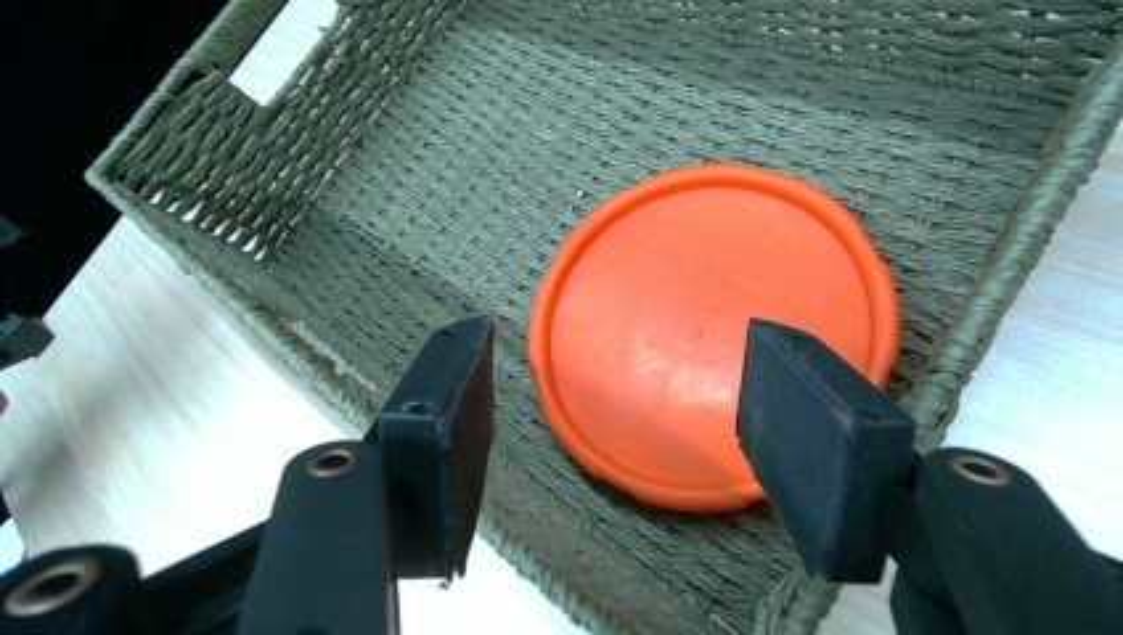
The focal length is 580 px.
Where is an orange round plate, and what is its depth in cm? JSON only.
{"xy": [724, 244], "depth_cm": 24.7}
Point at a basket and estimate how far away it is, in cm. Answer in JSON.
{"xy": [369, 205], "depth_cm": 38.1}
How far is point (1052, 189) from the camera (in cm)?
11.9
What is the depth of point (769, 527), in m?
0.22
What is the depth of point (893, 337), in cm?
20.6
